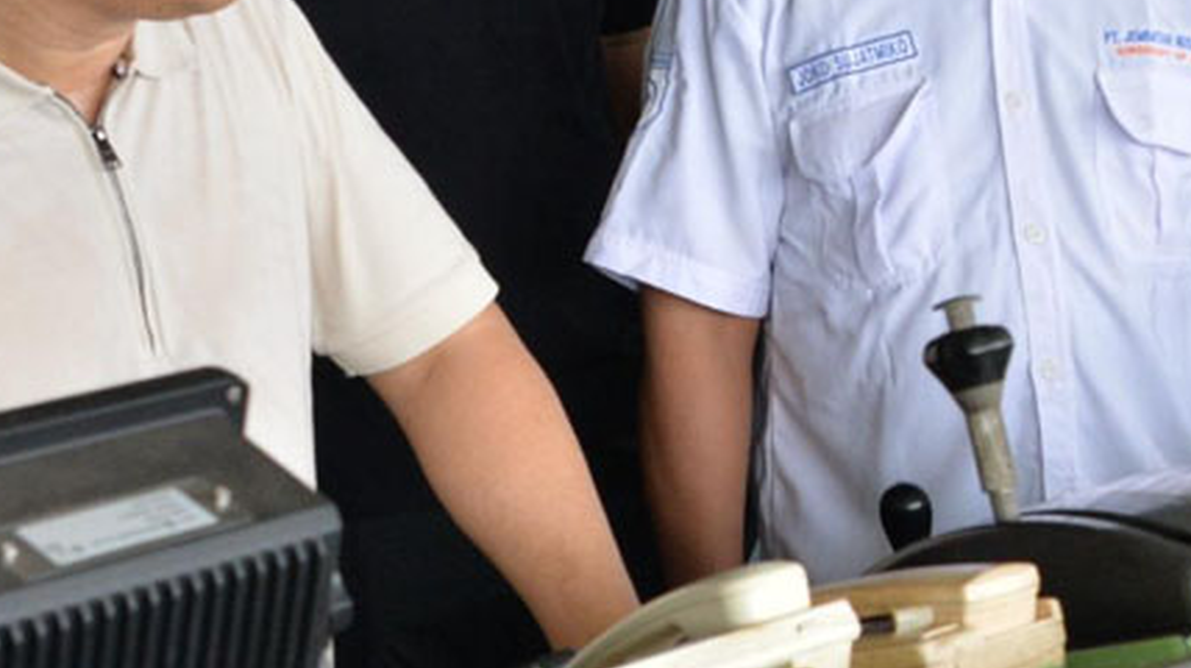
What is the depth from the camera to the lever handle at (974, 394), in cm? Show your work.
Edges: (938, 310), (1019, 495)
Real span parallel to the image plane: about 11.9 cm
Apparent span = sqrt((1019 - 938)^2 + (495 - 310)^2) = 202 px
Focal length: about 3150 px
Distance = focal length * real span / apparent span = 3150 * 11.9 / 202 = 185.6 cm
